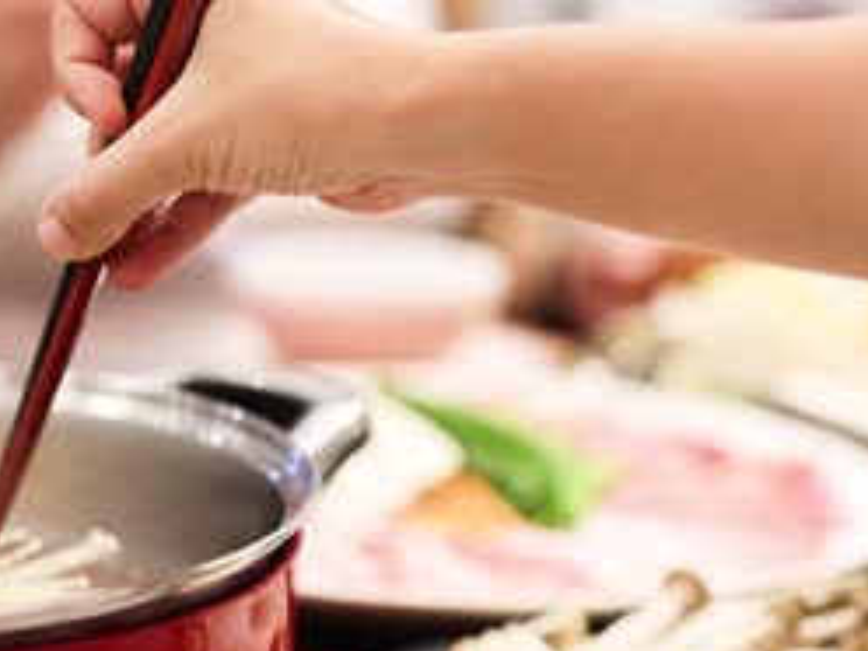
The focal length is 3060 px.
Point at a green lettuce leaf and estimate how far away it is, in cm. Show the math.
Position in the image: (519, 463)
Edges: (397, 393), (593, 505)
Size in the image = √((593 - 397)² + (505 - 393)²) = 226 px
Actual size ≈ 8.9 cm
Depth = focal length · actual size / size in the image = 3060 · 8.9 / 226 = 120.5 cm
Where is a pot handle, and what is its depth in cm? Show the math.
Position in the image: (295, 411)
Edges: (190, 376), (365, 435)
Size in the image = √((365 - 190)² + (435 - 376)²) = 185 px
Actual size ≈ 5.8 cm
Depth = focal length · actual size / size in the image = 3060 · 5.8 / 185 = 95.9 cm
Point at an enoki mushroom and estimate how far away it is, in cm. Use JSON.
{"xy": [22, 568], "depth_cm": 97.8}
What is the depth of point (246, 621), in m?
0.845
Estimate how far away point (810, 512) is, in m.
1.187
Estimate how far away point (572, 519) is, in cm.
119.2
